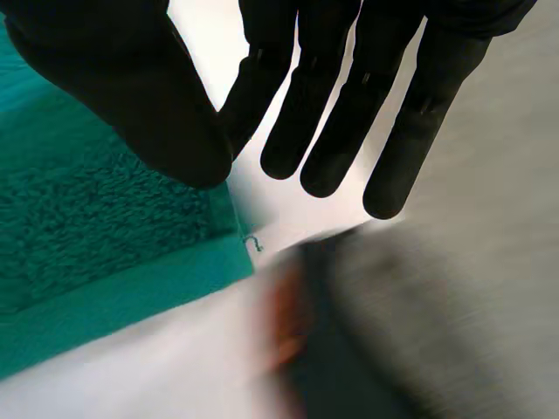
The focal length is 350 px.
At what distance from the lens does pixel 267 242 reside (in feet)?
1.03
